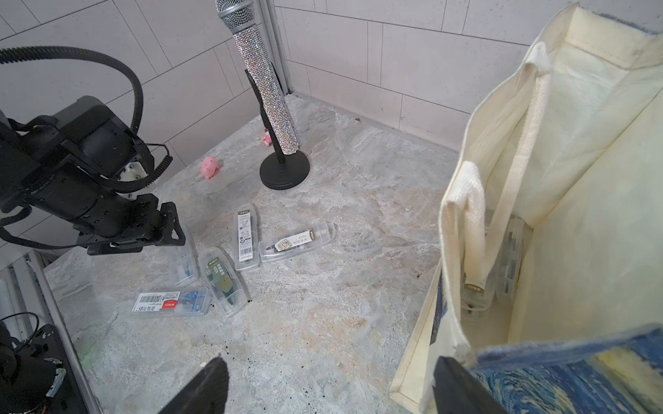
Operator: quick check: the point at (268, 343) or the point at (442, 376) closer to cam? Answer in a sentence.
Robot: Depth-wise, of the point at (268, 343) and the point at (442, 376), the nearer is the point at (442, 376).
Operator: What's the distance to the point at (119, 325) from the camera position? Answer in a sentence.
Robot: The estimated depth of the point at (119, 325) from the camera is 16.9 inches.
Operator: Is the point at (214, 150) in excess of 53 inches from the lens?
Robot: no
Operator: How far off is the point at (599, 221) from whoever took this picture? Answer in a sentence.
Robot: In this image, the depth of the point at (599, 221) is roughly 10.8 inches.
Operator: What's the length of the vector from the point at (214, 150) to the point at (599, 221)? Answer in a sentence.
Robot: The direct distance between the point at (214, 150) and the point at (599, 221) works out to 29.6 inches.
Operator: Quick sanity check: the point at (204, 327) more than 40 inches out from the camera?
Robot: no
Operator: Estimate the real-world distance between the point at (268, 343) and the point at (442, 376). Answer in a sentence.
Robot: The segment joining the point at (268, 343) and the point at (442, 376) has a length of 13.8 inches.
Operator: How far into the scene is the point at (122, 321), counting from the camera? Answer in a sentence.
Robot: The point at (122, 321) is at a depth of 17.1 inches.
